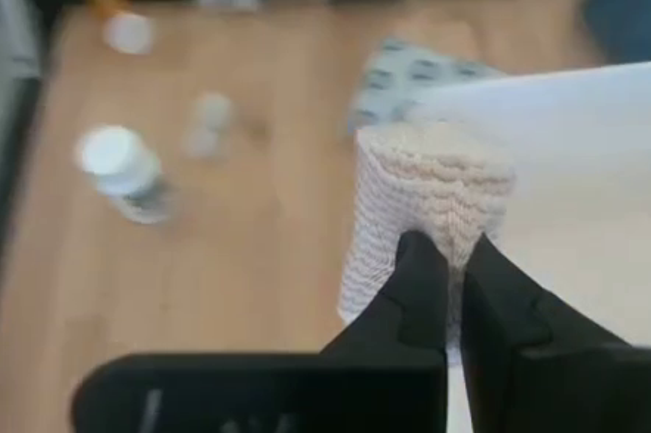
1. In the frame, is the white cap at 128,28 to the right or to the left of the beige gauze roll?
left
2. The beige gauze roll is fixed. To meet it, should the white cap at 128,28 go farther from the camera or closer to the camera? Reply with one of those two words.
closer
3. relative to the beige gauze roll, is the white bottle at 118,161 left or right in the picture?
left
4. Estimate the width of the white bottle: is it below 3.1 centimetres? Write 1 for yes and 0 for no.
0
